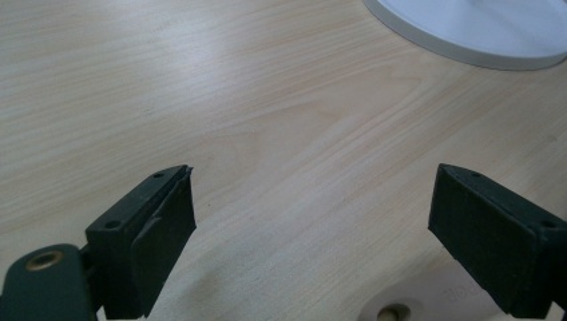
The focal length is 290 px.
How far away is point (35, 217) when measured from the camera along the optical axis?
0.441 feet

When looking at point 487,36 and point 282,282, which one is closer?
point 282,282

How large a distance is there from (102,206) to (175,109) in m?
0.070

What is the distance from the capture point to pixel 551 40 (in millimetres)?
249

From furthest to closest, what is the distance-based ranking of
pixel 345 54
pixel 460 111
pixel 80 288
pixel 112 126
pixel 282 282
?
1. pixel 345 54
2. pixel 460 111
3. pixel 112 126
4. pixel 282 282
5. pixel 80 288

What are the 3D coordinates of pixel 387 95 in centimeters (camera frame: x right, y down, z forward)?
(7.3, -4.6, 20.4)

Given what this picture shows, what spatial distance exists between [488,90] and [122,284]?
25.9 centimetres

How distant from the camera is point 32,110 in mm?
169

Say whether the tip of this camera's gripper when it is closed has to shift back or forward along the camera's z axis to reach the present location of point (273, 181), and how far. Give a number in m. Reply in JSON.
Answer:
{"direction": "forward", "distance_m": 0.043}

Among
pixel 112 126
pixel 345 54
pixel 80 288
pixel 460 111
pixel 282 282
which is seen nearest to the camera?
pixel 80 288

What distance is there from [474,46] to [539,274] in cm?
22.7

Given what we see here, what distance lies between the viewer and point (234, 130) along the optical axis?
0.569 ft

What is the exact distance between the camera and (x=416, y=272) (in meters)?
0.136

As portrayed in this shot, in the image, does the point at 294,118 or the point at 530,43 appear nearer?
the point at 294,118

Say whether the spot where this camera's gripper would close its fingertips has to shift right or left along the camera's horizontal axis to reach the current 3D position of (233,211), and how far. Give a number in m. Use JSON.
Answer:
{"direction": "left", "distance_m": 0.035}

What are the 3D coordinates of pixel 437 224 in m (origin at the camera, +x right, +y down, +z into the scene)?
(0.052, 0.021, 0.097)

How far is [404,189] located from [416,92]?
0.085m

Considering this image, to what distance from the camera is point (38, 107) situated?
0.170 meters

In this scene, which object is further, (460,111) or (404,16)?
(404,16)

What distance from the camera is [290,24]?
0.798ft

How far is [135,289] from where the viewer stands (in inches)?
2.51

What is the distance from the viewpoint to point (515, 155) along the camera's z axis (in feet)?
0.600

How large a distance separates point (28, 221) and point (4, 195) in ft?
0.069

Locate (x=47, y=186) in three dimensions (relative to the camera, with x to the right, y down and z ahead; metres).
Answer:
(-0.118, 0.013, 0.144)

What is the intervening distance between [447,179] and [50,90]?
22.1 cm

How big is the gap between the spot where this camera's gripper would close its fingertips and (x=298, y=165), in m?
0.050

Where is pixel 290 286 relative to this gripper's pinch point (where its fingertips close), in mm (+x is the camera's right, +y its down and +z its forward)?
(-6, 48, 14)
